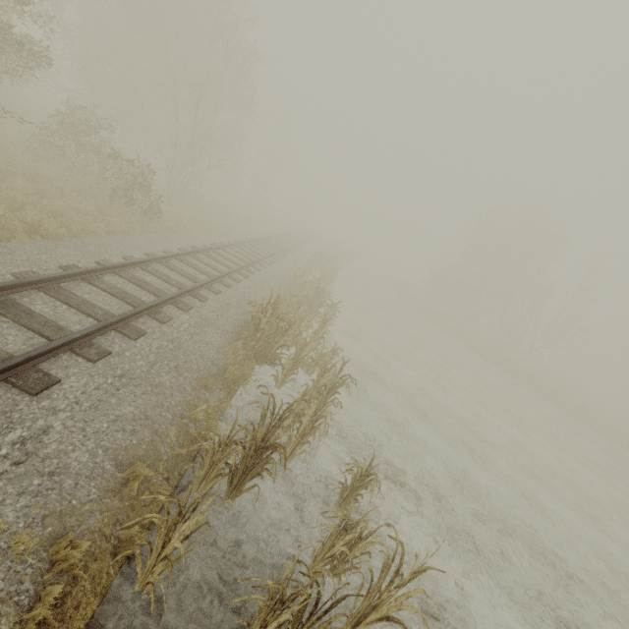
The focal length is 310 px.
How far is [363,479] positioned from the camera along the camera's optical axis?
568 centimetres

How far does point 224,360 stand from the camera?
733 centimetres

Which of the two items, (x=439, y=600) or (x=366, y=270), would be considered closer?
(x=439, y=600)

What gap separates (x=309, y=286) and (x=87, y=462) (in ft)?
40.8

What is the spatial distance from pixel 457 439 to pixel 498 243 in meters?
34.0

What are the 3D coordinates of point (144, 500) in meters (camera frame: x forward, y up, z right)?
(4.11, -2.43, -2.21)

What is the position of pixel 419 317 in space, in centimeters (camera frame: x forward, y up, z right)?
(3316, -36, 1103)

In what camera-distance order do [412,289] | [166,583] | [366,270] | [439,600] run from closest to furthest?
[166,583]
[439,600]
[366,270]
[412,289]

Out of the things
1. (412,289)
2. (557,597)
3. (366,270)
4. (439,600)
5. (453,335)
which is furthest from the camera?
(412,289)

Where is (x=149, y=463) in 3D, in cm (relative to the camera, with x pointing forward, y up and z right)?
(436, -207, -228)

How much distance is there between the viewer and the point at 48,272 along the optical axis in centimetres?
640

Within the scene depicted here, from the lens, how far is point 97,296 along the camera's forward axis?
6.55 m

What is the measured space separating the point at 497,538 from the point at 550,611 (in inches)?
57.4

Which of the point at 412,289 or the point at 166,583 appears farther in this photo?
the point at 412,289

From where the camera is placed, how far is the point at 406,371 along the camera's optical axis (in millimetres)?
15930

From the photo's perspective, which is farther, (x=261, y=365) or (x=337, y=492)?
(x=261, y=365)

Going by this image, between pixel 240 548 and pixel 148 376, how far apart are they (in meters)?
3.09

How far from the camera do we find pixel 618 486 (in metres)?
16.9

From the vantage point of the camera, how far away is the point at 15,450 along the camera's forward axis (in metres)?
3.46

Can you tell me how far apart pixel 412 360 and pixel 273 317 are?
1247 centimetres

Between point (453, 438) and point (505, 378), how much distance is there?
19860mm

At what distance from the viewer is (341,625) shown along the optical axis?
4297mm

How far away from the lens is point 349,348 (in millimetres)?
14453
